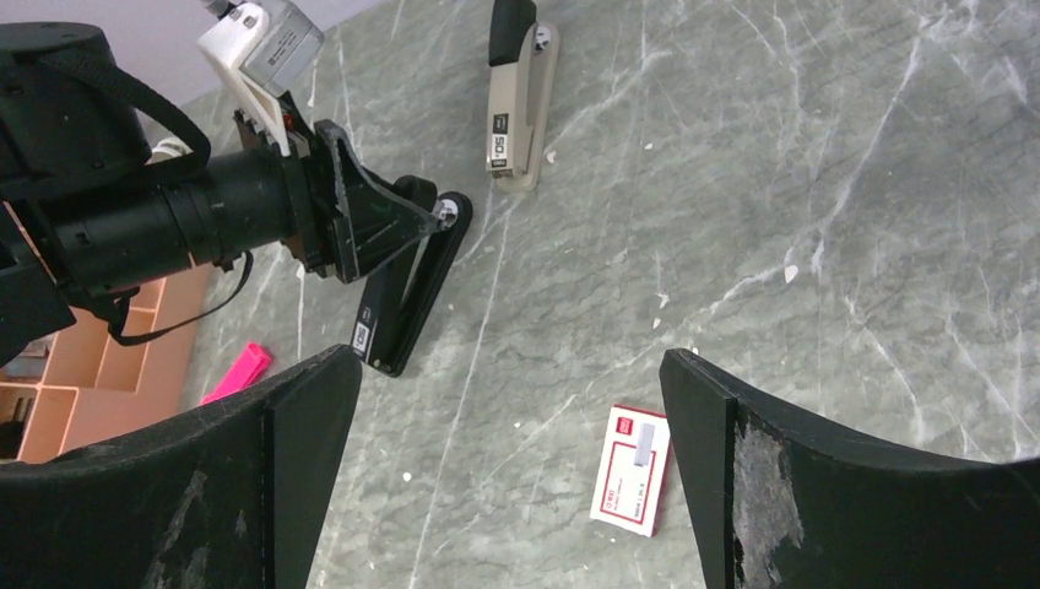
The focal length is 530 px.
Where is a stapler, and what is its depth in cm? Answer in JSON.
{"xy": [525, 39], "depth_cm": 39.9}
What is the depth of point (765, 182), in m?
0.34
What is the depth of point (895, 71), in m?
0.33
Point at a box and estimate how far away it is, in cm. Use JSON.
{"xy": [633, 460], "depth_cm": 32.1}
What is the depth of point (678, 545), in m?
0.31
